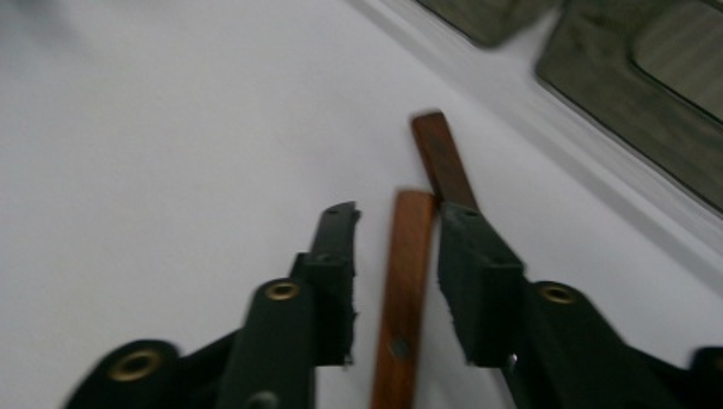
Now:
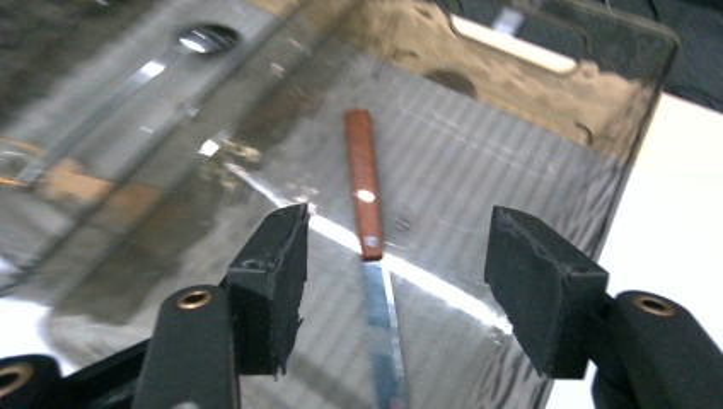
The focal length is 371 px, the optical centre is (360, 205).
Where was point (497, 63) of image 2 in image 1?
out of view
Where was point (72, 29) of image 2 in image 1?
out of view
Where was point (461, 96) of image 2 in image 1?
out of view
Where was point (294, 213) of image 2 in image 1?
on the gripper
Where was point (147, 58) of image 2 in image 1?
out of view
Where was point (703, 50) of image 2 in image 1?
out of view
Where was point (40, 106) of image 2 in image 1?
out of view
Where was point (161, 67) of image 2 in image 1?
out of view
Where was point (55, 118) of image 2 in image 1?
out of view
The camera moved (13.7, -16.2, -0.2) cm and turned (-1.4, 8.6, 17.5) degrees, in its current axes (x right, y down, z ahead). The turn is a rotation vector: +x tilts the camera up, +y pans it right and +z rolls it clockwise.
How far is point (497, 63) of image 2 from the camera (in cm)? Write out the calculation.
Same point in image 1: out of view, so can't triangulate
Depth ≈ 23.9 cm
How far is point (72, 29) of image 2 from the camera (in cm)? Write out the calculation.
Same point in image 1: out of view, so can't triangulate
Depth ≈ 29.6 cm
